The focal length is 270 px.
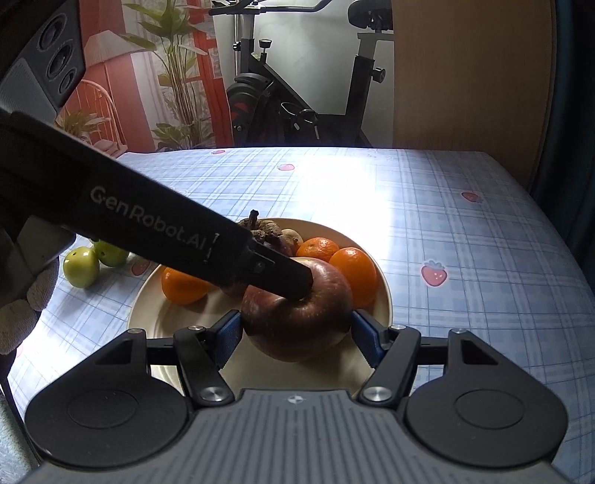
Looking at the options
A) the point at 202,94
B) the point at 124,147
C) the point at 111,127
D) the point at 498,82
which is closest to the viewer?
the point at 498,82

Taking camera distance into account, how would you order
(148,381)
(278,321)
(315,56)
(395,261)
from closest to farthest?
(148,381) → (278,321) → (395,261) → (315,56)

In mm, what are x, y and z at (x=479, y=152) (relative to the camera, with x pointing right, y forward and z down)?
(352, 424, -176)

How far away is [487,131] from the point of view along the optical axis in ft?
1.28

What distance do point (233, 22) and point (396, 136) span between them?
135.0cm

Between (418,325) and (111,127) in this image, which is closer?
(418,325)

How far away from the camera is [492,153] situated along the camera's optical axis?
0.41 m

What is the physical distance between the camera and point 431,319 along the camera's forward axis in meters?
0.19

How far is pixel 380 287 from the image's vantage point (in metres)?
0.19

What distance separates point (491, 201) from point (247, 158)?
38.4cm

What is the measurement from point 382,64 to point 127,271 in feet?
3.66

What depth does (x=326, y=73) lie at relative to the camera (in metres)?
1.15

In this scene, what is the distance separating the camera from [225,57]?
1.15 m

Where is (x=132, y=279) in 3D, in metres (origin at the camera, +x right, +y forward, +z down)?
(-0.168, 0.256, 0.035)

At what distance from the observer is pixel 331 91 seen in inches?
46.75

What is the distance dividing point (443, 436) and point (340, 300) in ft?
0.29

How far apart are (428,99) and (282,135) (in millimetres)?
817

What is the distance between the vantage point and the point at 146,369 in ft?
0.20

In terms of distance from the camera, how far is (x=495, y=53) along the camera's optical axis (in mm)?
290

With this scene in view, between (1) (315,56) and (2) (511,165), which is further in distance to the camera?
(1) (315,56)

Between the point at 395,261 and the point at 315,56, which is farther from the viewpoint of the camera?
the point at 315,56

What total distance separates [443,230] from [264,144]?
3.716ft

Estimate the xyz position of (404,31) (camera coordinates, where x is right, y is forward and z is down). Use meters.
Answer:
(0.206, 0.378, -0.398)
